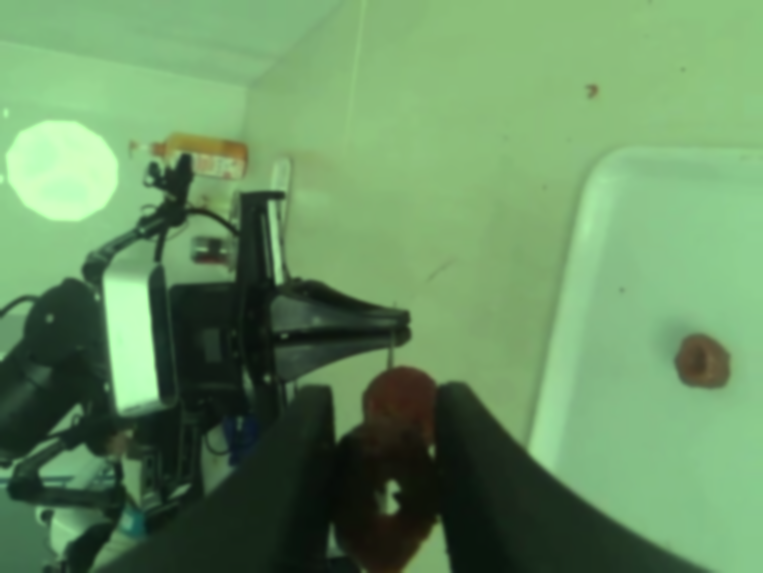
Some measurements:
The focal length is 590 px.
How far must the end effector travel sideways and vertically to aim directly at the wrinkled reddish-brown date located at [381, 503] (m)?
0.001 m to the left, 0.005 m down
